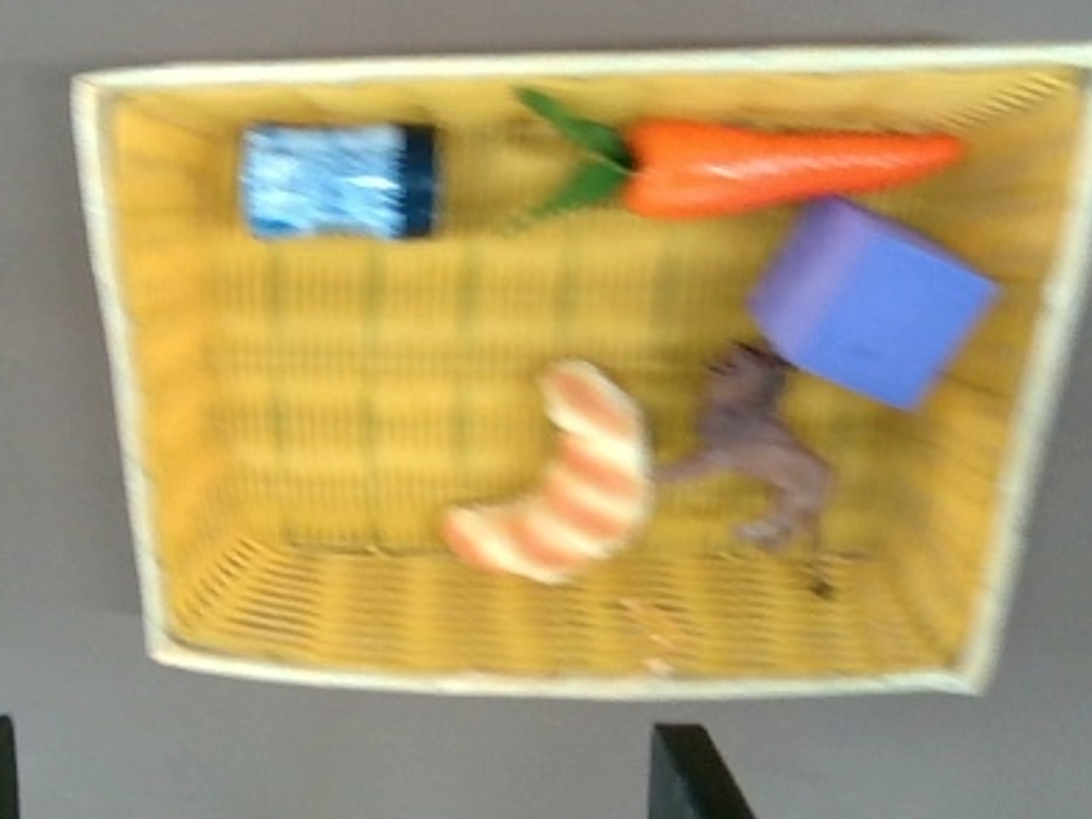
Find the true width of the yellow basket. Tell me briefly.
=> 387 mm
Estimate how far from the lens the yellow basket is. Tell me briefly.
=> 517 mm from the camera.
